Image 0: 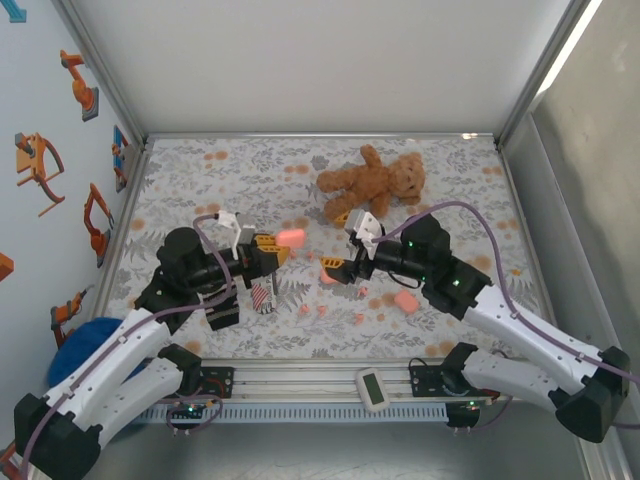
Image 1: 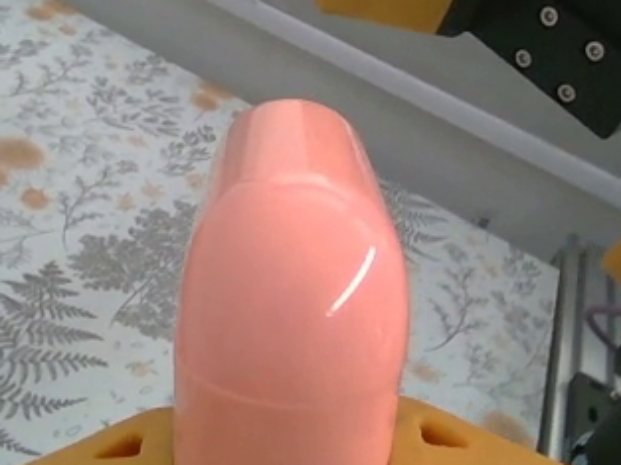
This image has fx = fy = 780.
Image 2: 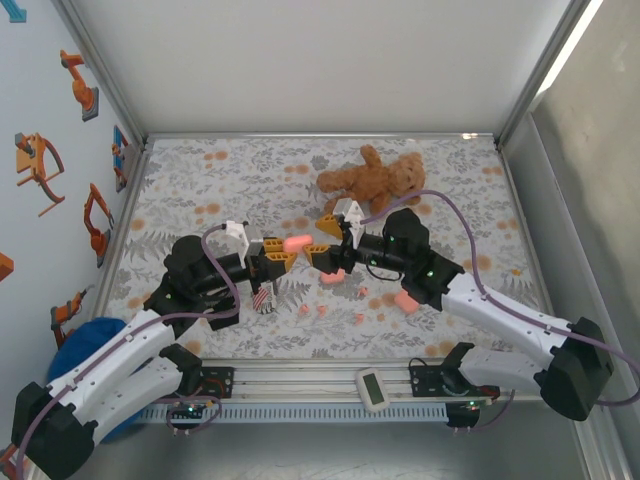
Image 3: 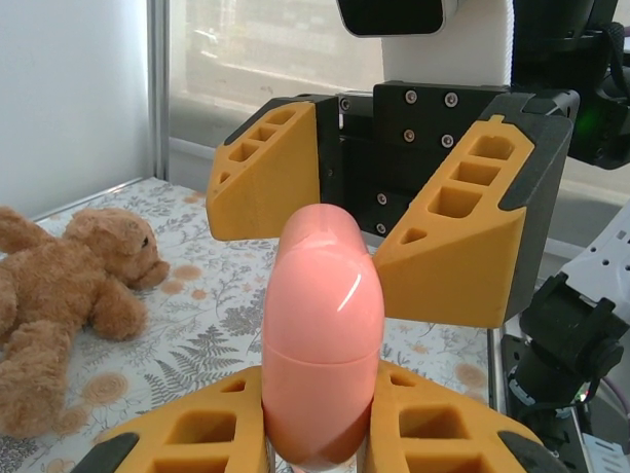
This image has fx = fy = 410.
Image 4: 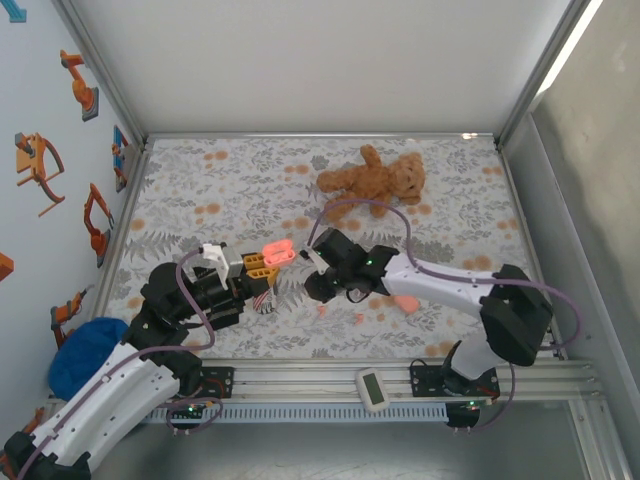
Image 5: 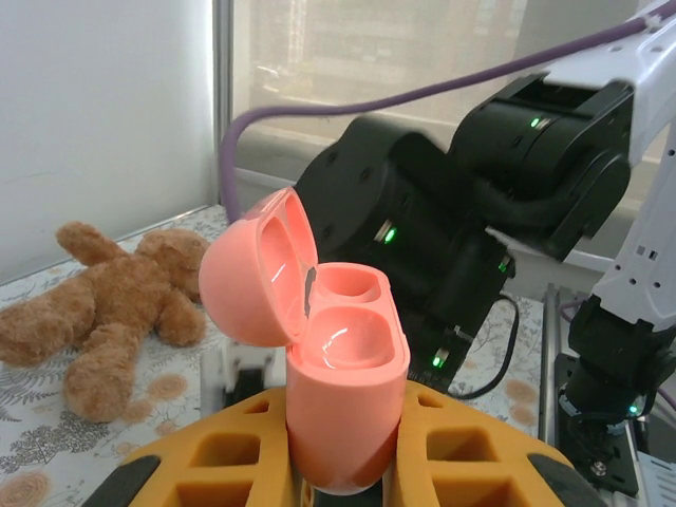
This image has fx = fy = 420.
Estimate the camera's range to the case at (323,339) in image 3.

2.5 inches.

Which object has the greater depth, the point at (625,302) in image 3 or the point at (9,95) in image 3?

The point at (9,95) in image 3.

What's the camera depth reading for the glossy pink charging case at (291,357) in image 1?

2.5 inches.

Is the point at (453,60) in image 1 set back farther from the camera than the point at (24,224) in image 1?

Yep.

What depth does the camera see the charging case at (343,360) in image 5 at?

2.8 inches.

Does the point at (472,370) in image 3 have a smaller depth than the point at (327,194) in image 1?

Nope.

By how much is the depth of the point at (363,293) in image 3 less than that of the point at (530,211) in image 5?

5.0 inches.

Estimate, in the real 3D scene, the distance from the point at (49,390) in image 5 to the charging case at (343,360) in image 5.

18.9 inches.

